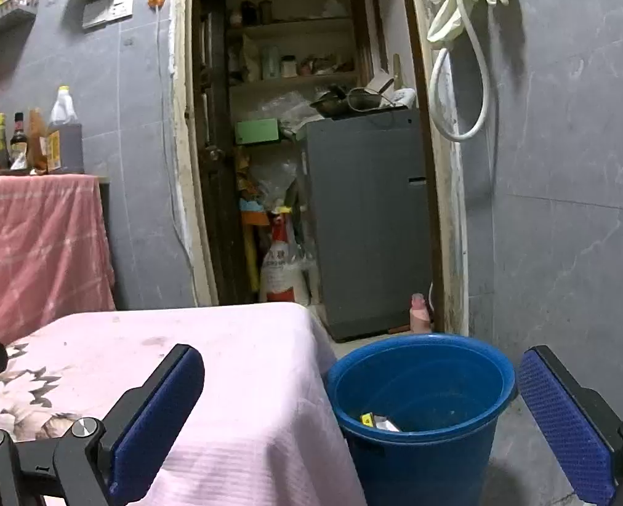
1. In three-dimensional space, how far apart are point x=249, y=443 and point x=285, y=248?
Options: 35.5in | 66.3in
66.3in
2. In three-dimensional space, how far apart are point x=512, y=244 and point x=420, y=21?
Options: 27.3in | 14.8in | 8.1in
27.3in
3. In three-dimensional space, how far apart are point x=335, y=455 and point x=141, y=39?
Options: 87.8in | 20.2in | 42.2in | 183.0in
42.2in
